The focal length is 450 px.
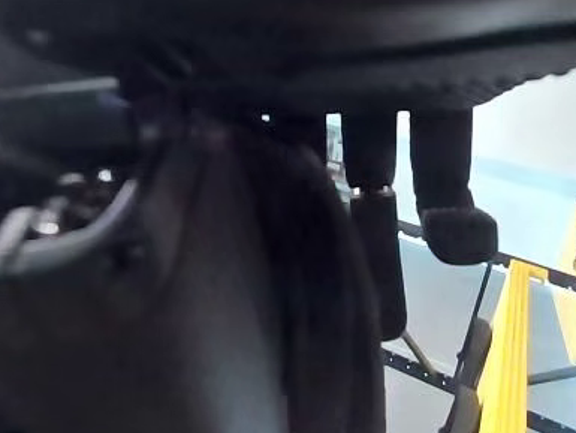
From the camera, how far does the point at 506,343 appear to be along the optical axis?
2.851ft

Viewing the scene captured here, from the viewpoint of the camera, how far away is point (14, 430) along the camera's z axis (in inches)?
2.57

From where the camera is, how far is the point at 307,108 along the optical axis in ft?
0.24

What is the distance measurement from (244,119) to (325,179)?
1.8cm

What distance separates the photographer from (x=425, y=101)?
0.249 ft

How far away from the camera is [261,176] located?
0.249 feet

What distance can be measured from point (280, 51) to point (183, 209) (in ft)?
0.08

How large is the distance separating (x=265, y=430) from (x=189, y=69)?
0.06 m

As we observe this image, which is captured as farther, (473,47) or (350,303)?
(350,303)

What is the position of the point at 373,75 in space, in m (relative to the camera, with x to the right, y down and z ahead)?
(0.012, -0.020, 0.063)

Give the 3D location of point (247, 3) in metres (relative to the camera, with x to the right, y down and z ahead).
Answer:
(-0.005, -0.025, 0.052)

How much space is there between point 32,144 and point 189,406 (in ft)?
0.14

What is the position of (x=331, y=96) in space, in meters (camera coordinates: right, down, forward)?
(0.007, -0.018, 0.069)

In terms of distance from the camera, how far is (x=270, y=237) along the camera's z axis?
77mm

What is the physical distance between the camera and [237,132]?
0.241 ft

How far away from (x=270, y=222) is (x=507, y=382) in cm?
84.6

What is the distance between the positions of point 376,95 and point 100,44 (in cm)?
4.0

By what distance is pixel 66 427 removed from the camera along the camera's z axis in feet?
0.22

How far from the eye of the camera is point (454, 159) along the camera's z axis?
4.76 inches

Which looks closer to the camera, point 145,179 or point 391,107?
point 145,179

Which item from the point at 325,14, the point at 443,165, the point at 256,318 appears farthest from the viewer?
the point at 443,165

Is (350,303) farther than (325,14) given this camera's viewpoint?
Yes

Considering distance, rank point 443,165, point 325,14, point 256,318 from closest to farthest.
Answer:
1. point 325,14
2. point 256,318
3. point 443,165
